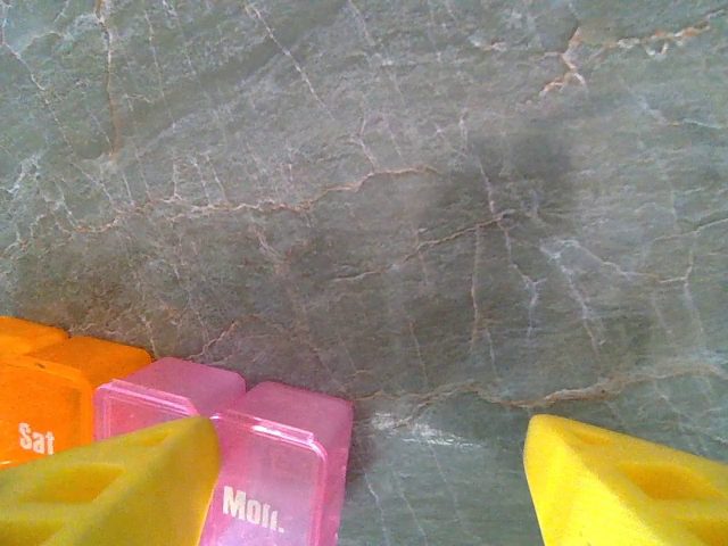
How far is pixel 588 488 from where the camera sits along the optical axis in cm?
6.8

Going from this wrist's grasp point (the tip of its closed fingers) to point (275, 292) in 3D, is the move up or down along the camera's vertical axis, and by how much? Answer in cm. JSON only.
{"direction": "up", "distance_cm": 2.9}

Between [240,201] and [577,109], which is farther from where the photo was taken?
[240,201]

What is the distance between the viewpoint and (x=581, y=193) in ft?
0.287

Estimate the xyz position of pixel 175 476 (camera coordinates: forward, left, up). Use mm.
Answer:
(76, 33, -36)

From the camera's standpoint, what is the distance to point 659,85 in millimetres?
81

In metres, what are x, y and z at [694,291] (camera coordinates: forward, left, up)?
(0.085, -0.063, -0.004)

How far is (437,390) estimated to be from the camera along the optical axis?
102mm

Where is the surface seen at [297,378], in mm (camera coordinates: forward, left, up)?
(111, 18, -27)

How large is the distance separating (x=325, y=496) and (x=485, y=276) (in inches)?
2.29

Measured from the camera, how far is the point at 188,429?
0.082 m

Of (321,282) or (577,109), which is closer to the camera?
(577,109)

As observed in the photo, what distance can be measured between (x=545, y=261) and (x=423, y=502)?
0.214 ft

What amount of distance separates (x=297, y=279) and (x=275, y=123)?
3.6cm

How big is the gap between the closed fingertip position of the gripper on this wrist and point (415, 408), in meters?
0.016

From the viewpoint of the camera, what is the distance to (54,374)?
0.340 ft

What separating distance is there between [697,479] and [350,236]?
0.075 meters

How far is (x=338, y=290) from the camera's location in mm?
105

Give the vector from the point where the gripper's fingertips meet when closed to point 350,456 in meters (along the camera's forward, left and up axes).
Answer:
(0.018, 0.005, -0.012)

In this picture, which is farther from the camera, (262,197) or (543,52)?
(262,197)

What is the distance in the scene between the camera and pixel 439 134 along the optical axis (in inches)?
3.65

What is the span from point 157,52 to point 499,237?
9.2 centimetres

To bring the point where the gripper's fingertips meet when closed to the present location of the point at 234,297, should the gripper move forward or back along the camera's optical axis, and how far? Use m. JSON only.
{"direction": "forward", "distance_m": 0.019}

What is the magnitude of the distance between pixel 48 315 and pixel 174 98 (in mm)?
76

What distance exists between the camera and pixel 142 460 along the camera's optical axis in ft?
0.232
